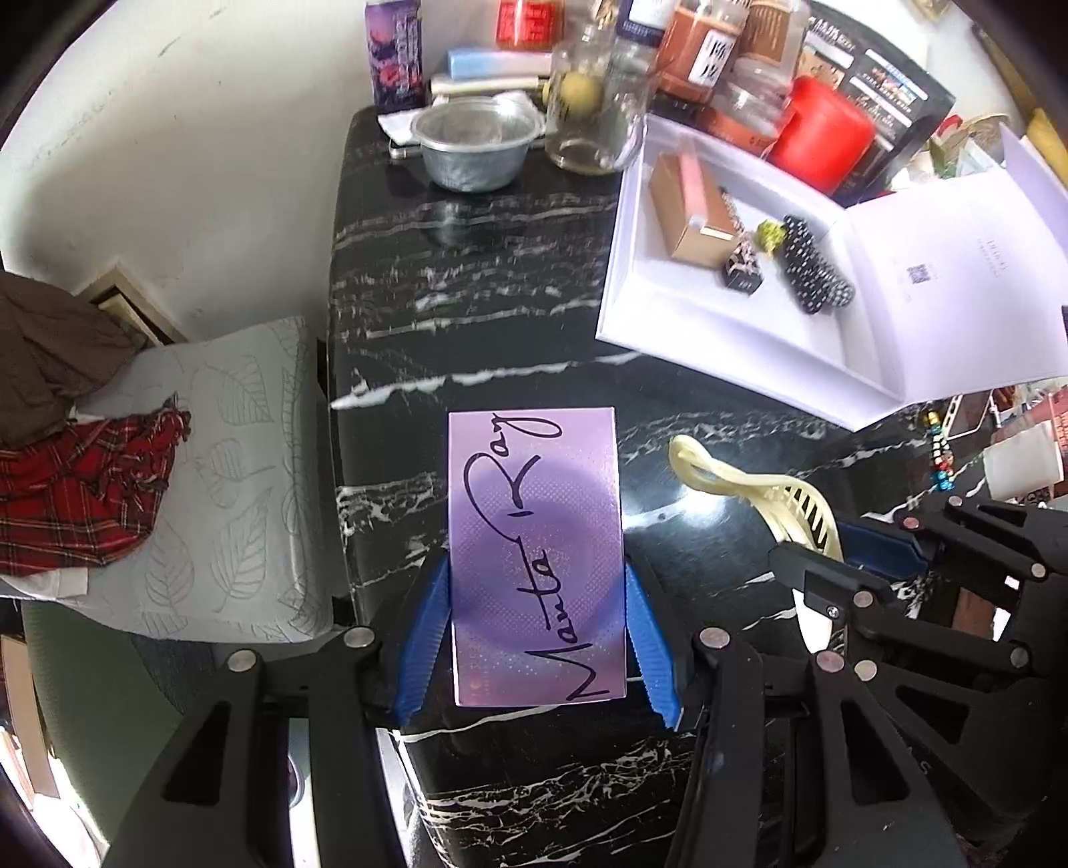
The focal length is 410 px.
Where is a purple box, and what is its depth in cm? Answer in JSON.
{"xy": [535, 531], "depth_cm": 11.3}
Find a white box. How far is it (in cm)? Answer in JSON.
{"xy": [709, 324], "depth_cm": 20.4}
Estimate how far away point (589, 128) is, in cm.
24.3
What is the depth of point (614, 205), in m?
0.287
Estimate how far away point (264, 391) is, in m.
0.499
